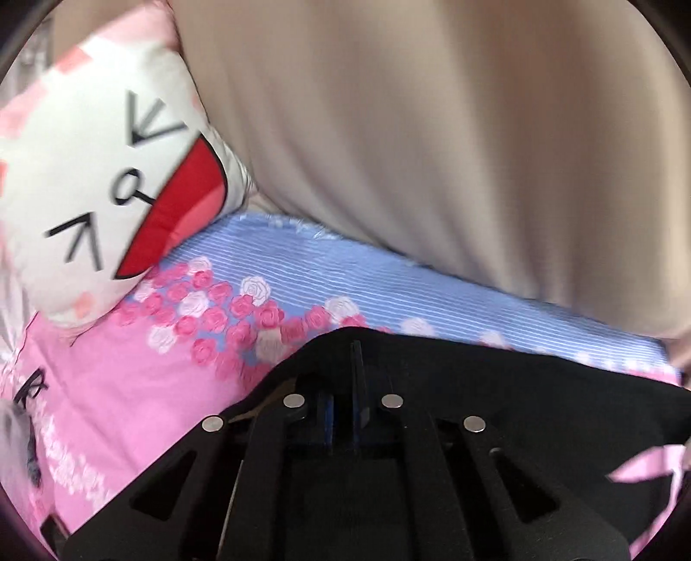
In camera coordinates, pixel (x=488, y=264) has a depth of 29.2 centimetres.
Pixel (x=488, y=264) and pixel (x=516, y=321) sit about 10.4 centimetres from each other.
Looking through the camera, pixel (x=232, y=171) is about 30.3 centimetres away.
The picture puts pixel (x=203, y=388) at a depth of 21.5 centimetres.
